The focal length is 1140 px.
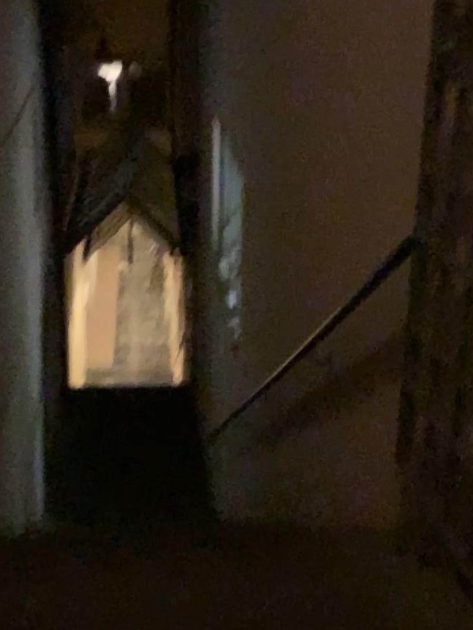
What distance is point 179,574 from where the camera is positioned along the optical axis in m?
2.46

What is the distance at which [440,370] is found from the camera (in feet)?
8.26

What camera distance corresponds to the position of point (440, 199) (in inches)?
99.0

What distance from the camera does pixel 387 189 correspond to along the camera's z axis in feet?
12.4

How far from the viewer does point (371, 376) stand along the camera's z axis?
3.93 metres

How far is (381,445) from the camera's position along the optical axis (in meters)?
3.95

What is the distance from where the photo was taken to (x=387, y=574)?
2488mm

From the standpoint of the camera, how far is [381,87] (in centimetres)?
379
